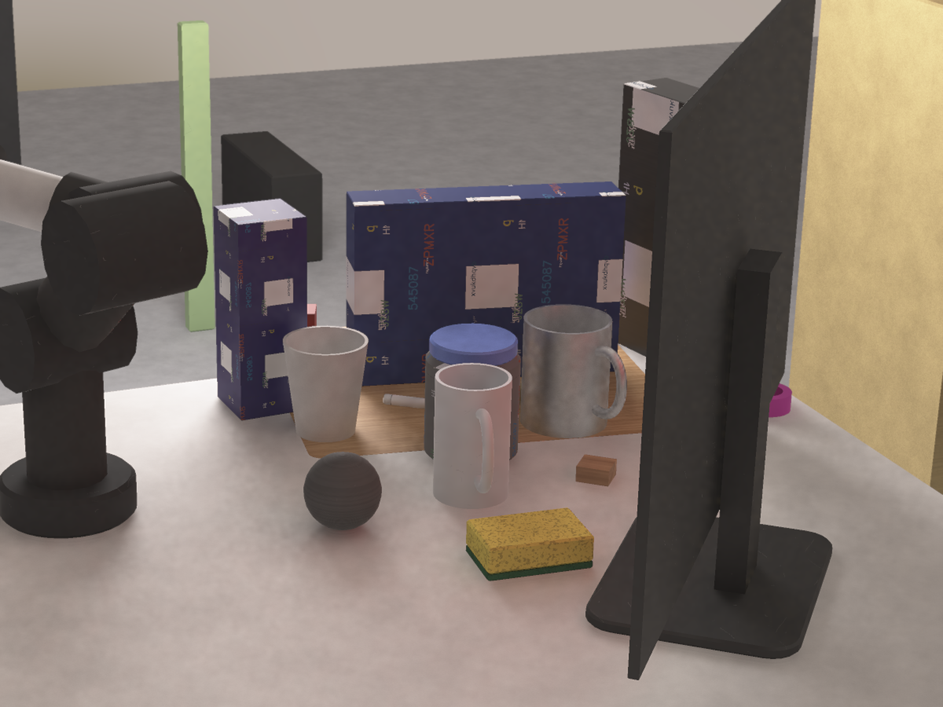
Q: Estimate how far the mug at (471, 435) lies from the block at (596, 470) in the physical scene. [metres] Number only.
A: 0.14
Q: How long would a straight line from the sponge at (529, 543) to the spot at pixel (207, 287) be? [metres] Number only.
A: 2.70
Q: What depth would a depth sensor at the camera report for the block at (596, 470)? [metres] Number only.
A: 1.83
